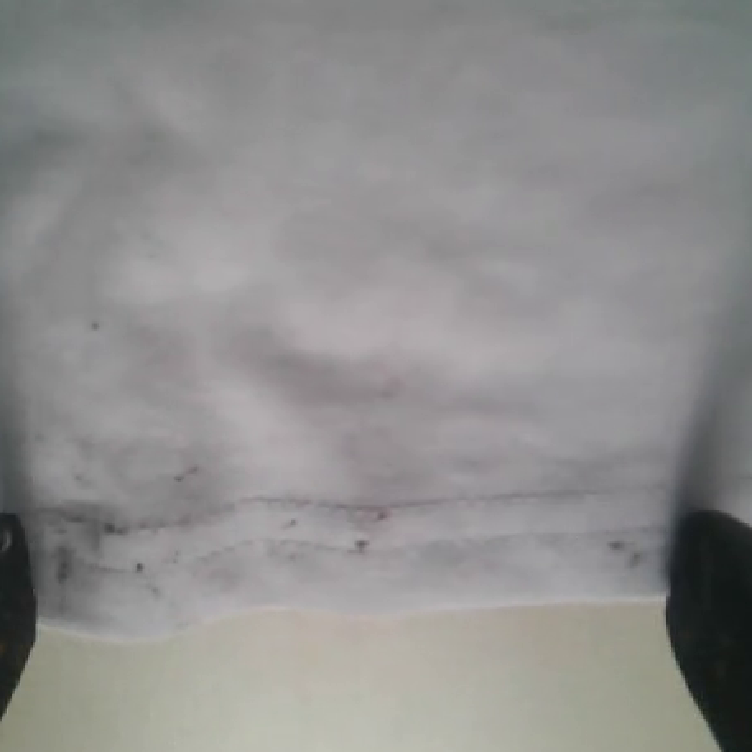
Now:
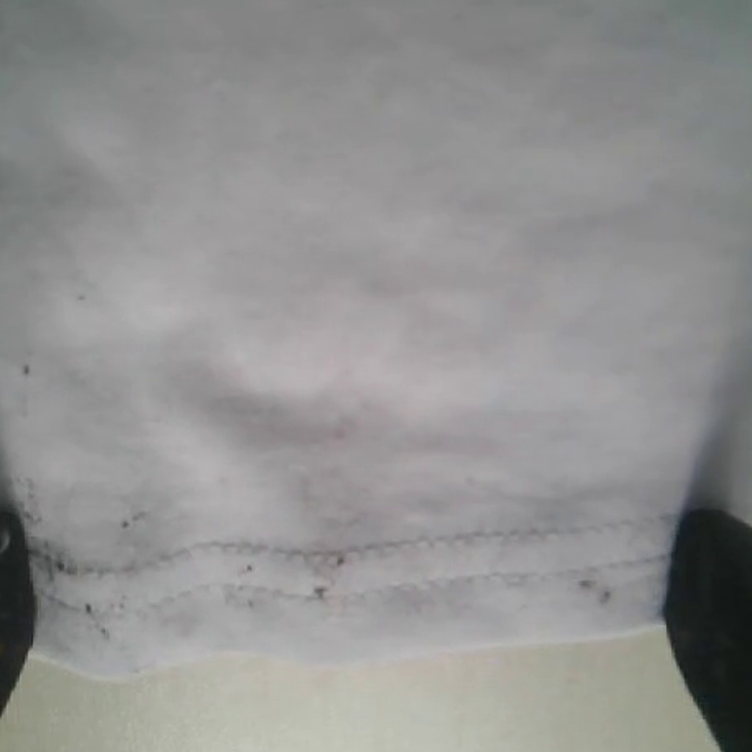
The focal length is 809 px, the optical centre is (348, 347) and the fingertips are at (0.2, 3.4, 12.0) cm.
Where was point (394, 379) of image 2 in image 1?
[437, 344]
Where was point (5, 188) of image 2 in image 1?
[84, 148]
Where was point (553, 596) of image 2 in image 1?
[586, 556]
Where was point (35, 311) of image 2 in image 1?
[106, 270]
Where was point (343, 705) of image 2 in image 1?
[376, 655]
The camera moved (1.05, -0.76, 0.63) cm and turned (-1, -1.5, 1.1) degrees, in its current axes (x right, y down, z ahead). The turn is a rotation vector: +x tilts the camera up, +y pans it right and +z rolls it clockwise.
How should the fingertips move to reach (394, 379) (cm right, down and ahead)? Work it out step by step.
Match in image 1: (437, 344)
Lens distortion: small
Without the rotation = (437, 344) rotated by (1, 1.5, -1.1) degrees = (458, 328)
Disparity in x = 458 − 394 = 64 px
Pixels from centre = 458 − 348 = 110 px
Depth = (focal length × move right − pixels from centre × move ahead) / disparity = (809 × 1.05 − 110 × 0.63) / 64 = (849.45 − 69.3) / 64 = 780.15 / 64 = 12.2 cm
Right of the camera = (x − centre x) × depth / focal length = (394 − 348) × 12.2 / 809 = 0.7 cm
Down from the camera = (y − centre y) × depth / focal length = (379 − 347) × 12.2 / 809 = 0.5 cm
Offset = (right, down, depth) − fingertips = (0.7, 0.5, 12.2) − (0.2, 3.4, 12.0) = (0.5, -2.9, 0.2) cm
Would the fingertips close on that exact spot? no
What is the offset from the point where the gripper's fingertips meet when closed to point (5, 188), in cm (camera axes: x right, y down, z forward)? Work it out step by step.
Match in image 1: (84, 148)
Lens distortion: small
Without the rotation = (84, 148) rotated by (1, 1.5, -1.1) degrees = (102, 140)
Disparity in x = 102 − 5 = 97 px
Pixels from centre = 102 − 348 = -246 px
Depth = (focal length × move right − pixels from centre × move ahead) / disparity = (809 × 1.05 − (-246) × 0.63) / 97 = (849.45 − (-154.98)) / 97 = 1004.43 / 97 = 10.4 cm
Right of the camera = (x − centre x) × depth / focal length = (5 − 348) × 10.4 / 809 = -4.4 cm
Down from the camera = (y − centre y) × depth / focal length = (188 − 347) × 10.4 / 809 = -2.0 cm
Offset = (right, down, depth) − fingertips = (-4.4, -2.0, 10.4) − (0.2, 3.4, 12.0) = (-4.6, -5.4, -1.6) cm
Would the fingertips close on that exact spot? no
